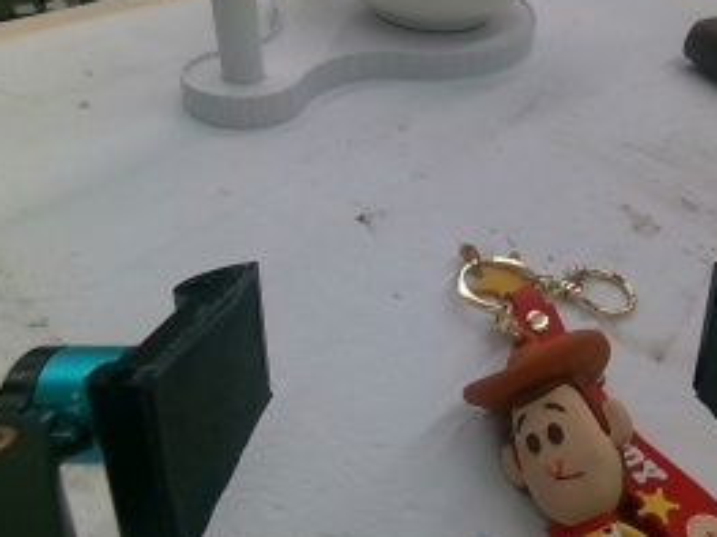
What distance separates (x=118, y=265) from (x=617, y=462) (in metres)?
0.170

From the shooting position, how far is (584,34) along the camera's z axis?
398 millimetres

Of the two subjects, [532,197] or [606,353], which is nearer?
[606,353]

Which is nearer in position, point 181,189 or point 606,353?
point 606,353

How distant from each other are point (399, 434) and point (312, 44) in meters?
0.234

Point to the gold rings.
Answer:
(549, 284)

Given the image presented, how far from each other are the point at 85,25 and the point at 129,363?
0.353 m

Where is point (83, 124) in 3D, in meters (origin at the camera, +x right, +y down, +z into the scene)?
(-0.121, -0.064, 0.282)

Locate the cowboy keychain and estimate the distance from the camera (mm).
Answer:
(587, 467), 130 mm

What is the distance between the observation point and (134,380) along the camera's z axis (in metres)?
0.070

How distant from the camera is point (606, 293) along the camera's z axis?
20.6 centimetres

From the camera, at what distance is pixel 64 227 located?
0.228 meters

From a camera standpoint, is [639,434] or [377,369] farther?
[377,369]

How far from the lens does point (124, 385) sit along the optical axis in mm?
69

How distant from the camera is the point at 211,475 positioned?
0.083m

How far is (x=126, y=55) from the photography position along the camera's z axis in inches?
13.26

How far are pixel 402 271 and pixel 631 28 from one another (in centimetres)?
32.3

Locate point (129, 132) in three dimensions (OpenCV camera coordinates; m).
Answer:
(-0.100, -0.060, 0.278)

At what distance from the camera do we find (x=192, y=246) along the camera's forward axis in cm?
22.1
